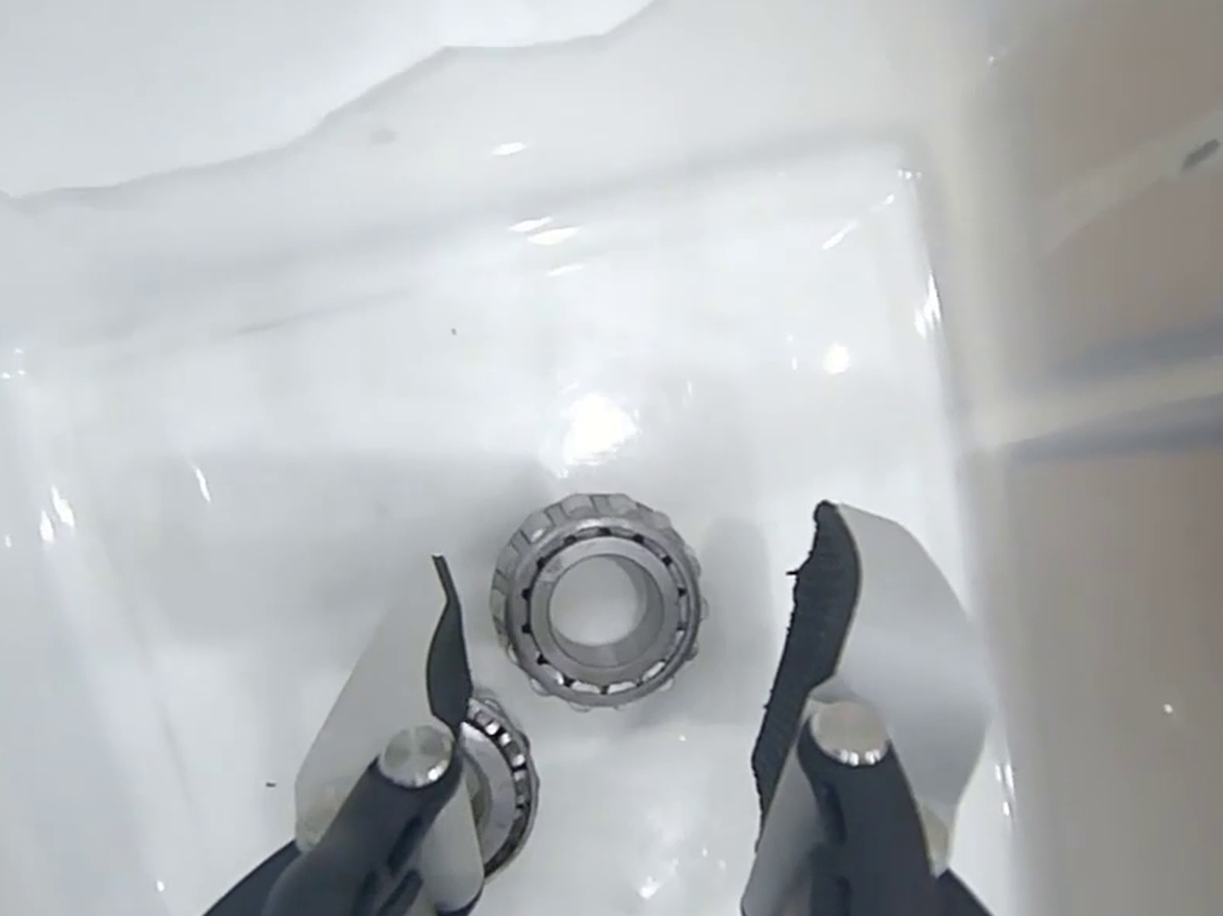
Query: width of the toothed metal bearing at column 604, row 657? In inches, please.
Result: 1.4 in
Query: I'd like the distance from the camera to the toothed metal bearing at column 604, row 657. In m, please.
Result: 0.134 m
